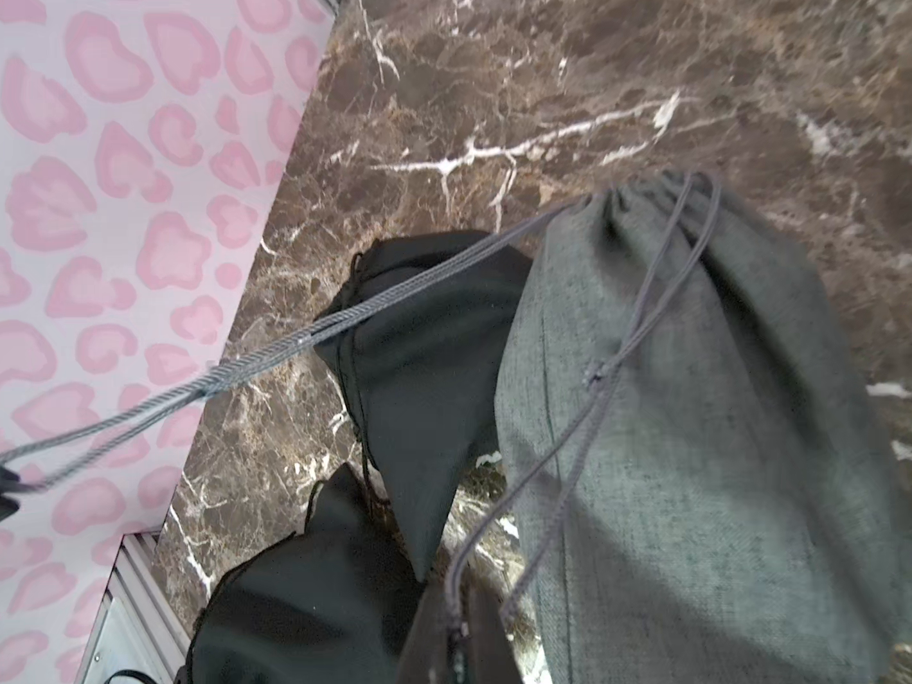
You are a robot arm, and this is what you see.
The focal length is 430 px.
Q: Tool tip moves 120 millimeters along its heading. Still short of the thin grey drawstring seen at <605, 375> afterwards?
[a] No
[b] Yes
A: [a] No
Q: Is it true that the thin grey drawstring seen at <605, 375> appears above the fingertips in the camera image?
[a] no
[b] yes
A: [b] yes
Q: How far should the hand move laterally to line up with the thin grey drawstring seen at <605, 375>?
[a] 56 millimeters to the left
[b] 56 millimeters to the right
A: [b] 56 millimeters to the right
